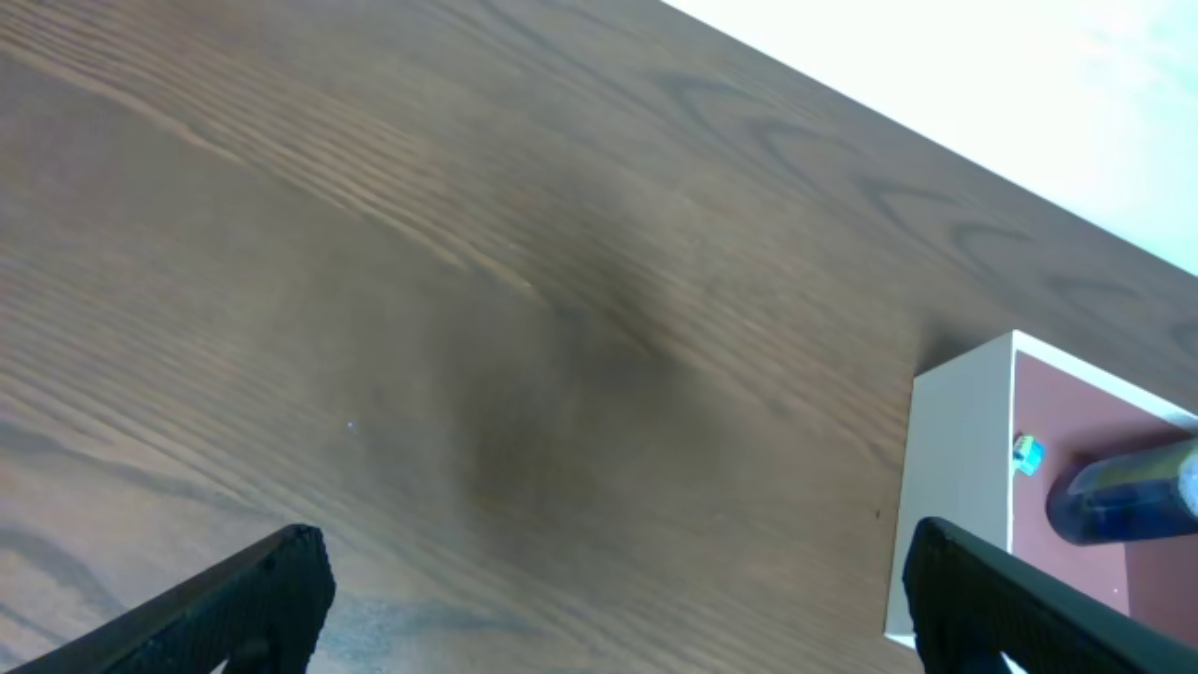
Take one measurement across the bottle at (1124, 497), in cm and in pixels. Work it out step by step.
True size ≈ 5.3 cm
Edge pixels: (1119, 455), (1129, 539)
Size in the image = √((1129 - 1119)² + (539 - 455)²) = 85 px
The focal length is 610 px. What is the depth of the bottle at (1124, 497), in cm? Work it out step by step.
Depth = focal length × true size / size in the image = 610 × 5.3 / 85 = 38.0 cm
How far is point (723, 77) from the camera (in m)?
0.543
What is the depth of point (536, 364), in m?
0.389
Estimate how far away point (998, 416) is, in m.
0.362
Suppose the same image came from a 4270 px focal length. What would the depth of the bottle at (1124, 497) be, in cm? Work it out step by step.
Depth = focal length × true size / size in the image = 4270 × 5.3 / 85 = 266.2 cm
